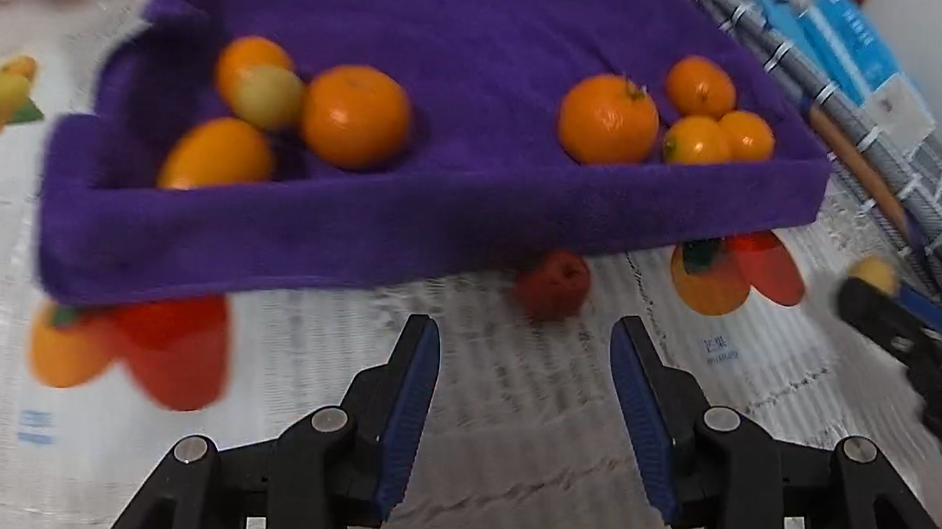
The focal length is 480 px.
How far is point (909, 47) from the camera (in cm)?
48.2
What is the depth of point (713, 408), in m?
0.077
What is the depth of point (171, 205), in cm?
10.6
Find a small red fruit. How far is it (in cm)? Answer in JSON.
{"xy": [554, 284], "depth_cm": 14.9}
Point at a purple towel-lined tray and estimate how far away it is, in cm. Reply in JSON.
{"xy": [407, 210], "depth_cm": 13.6}
